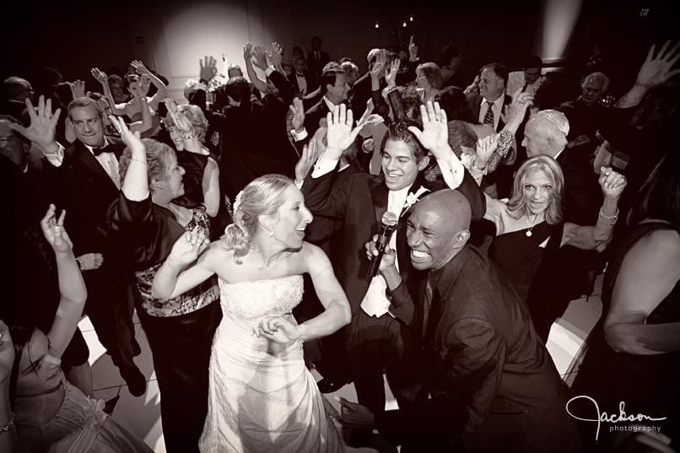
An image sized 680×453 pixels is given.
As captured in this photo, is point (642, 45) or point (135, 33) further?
point (135, 33)

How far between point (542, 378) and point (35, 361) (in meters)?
1.91

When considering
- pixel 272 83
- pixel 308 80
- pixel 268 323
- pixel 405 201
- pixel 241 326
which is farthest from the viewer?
pixel 308 80

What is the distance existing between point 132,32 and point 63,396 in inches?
279

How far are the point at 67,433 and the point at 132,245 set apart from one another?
781 mm

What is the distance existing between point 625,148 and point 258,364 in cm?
293

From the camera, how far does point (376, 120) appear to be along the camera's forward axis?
3.24 meters

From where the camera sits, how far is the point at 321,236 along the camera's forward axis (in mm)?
2361

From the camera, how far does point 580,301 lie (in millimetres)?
3369

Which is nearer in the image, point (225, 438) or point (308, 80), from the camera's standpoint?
point (225, 438)

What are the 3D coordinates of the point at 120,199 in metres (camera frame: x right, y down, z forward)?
(-1.02, -0.12, 1.71)

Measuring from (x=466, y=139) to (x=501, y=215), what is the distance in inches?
24.9

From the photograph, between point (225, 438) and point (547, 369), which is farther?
point (225, 438)

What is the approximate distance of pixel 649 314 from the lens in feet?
4.41

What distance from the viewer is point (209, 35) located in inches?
275

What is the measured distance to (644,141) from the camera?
248 centimetres

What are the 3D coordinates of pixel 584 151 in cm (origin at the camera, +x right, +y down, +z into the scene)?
(208, -64, 314)

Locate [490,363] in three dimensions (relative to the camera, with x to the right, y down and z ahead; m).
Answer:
(0.53, 0.48, 1.28)

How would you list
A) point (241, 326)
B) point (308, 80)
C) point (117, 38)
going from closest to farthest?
point (241, 326) → point (117, 38) → point (308, 80)

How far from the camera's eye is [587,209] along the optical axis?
263 cm

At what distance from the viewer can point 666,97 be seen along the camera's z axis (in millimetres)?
2482

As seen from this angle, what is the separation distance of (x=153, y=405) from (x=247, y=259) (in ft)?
4.95

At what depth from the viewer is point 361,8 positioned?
29.0 ft
